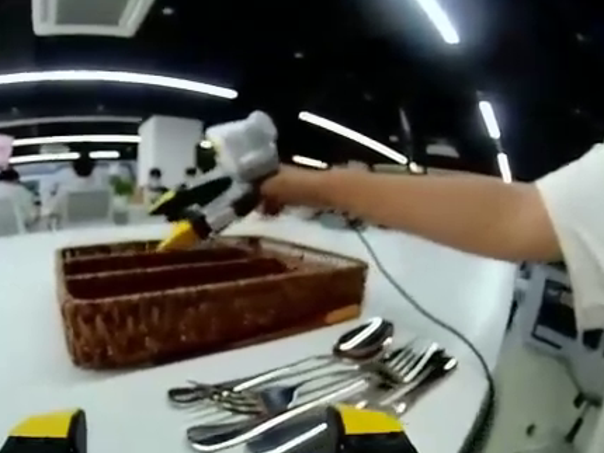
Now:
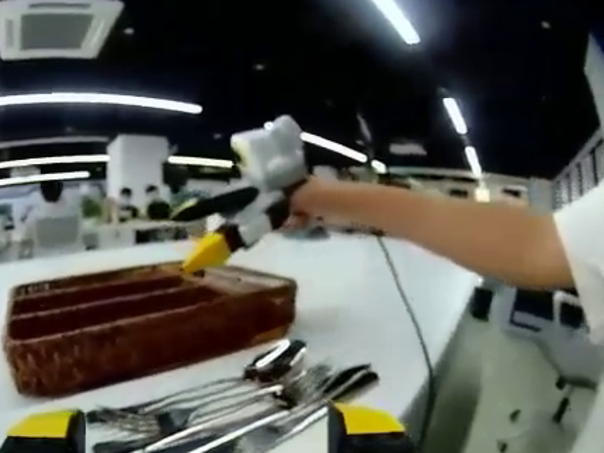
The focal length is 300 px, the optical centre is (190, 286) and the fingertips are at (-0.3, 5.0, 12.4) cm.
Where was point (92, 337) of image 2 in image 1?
[174, 300]
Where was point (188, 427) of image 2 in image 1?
[294, 406]
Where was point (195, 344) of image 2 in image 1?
[278, 317]
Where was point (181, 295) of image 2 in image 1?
[254, 265]
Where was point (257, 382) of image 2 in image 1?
[351, 360]
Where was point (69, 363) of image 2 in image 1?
[143, 331]
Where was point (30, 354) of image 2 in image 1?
[99, 316]
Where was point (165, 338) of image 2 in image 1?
[248, 309]
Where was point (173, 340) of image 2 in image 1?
[256, 311]
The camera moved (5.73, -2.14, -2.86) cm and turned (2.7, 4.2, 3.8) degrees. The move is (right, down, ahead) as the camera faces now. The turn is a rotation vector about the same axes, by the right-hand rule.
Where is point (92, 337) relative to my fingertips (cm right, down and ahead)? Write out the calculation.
Match in image 1: (174, 300)
Lens distortion: too large to triangulate
Depth ≈ 24.0 cm
Right of the camera ≈ -8.3 cm
Down from the camera ≈ 4.2 cm
Offset = (right, down, depth) - fingertips = (-8.3, 4.2, 24.0) - (-0.3, 5.0, 12.4) = (-8.0, -0.8, 11.6) cm
If I closed now, would that point be between the fingertips? no
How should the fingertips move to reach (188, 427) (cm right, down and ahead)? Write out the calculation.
Match in image 1: (294, 406)
Lens distortion: too large to triangulate
Depth ≈ 19.4 cm
Right of the camera ≈ -0.1 cm
Down from the camera ≈ 9.8 cm
Offset = (right, down, depth) - fingertips = (-0.1, 9.8, 19.4) - (-0.3, 5.0, 12.4) = (0.2, 4.8, 7.0) cm
If I closed now, would that point be between the fingertips? no
